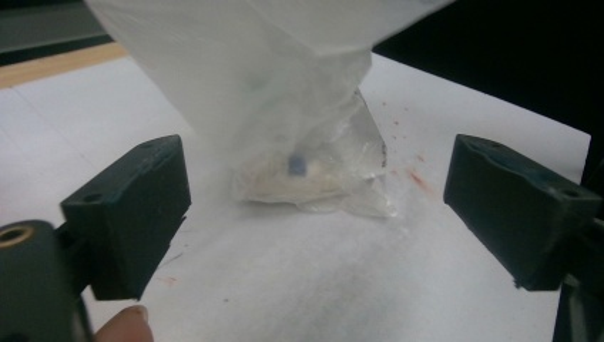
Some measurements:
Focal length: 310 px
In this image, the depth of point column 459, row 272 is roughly 21.0 cm.
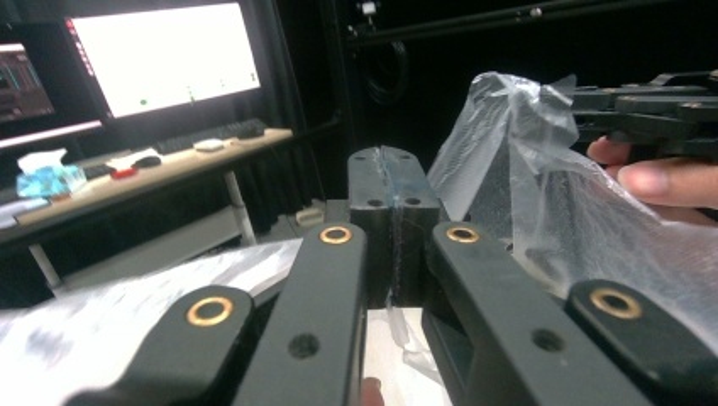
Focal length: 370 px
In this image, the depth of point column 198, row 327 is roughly 5.5 cm.
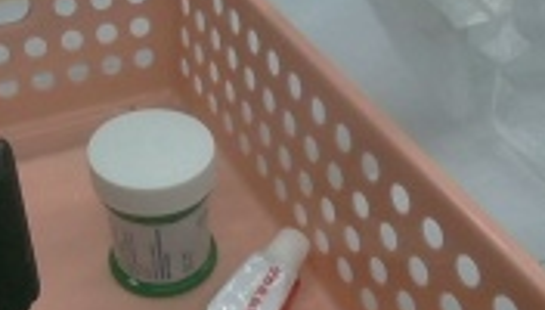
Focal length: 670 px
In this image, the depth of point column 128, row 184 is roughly 20.8 cm.
